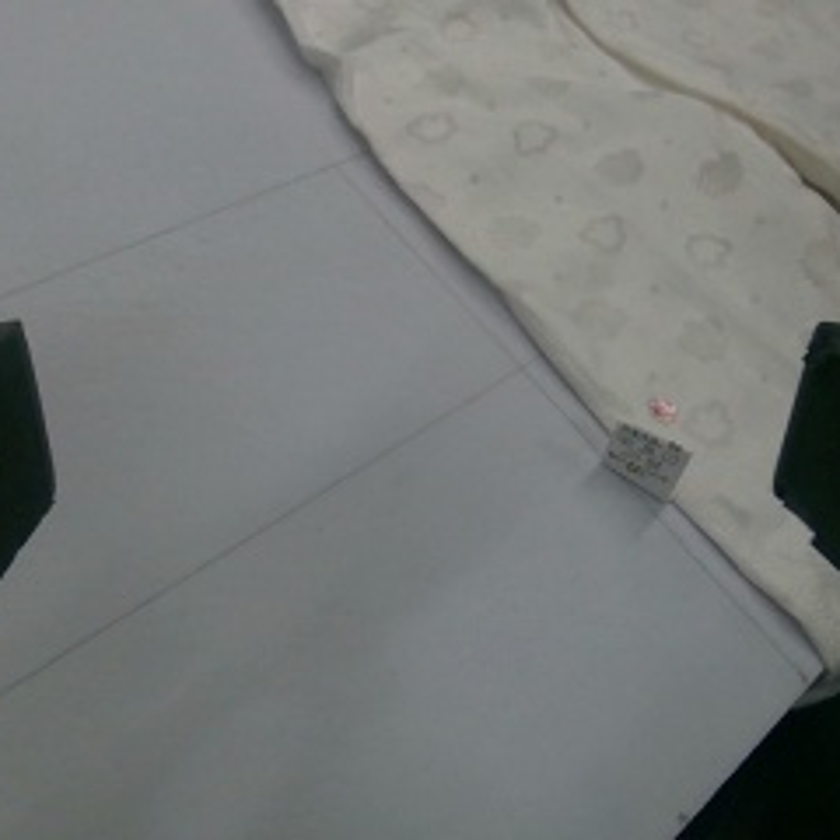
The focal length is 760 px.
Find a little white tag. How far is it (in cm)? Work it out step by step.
Pixel: (649, 463)
Edge pixels: (611, 442), (680, 476)
Span in the image = √((680 - 611)² + (476 - 442)²) = 77 px
Physical span ≈ 1.9 cm
Distance from the camera = focal length × physical span / span in the image = 760 × 1.9 / 77 = 18.8 cm
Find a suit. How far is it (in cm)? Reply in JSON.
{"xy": [617, 225], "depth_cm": 24.9}
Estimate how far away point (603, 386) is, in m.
0.22
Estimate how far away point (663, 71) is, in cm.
28.6
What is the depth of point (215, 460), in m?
0.19
